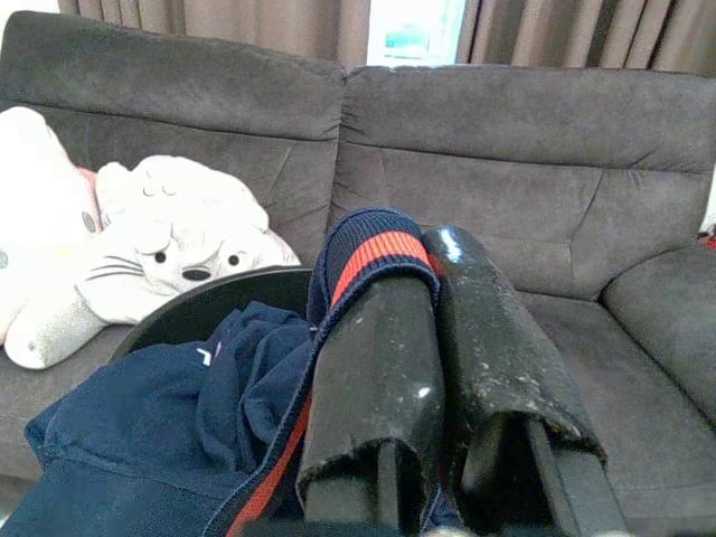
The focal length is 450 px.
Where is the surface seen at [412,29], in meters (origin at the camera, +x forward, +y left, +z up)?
(1.159, -0.140, 0.601)

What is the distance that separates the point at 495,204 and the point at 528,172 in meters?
0.11

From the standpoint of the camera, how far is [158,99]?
1.02 meters

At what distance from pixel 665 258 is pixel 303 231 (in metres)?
0.80

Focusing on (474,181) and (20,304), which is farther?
(474,181)

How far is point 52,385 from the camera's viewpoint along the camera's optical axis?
2.246 feet

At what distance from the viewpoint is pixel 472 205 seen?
3.297 ft

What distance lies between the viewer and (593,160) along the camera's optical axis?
3.306 ft

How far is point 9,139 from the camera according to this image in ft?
2.54

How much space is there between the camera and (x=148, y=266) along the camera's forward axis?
71.7 cm

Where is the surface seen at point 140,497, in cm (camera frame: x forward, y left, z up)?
(19.1, 9.2, -9.9)

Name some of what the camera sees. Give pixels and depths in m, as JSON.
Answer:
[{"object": "garment", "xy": [225, 425], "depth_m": 0.232}]

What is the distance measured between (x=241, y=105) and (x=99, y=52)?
1.124ft

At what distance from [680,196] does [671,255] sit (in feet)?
0.43

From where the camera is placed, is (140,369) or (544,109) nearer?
(140,369)

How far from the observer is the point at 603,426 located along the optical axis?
0.69 m

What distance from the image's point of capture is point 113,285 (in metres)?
0.71

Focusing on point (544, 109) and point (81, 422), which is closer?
point (81, 422)
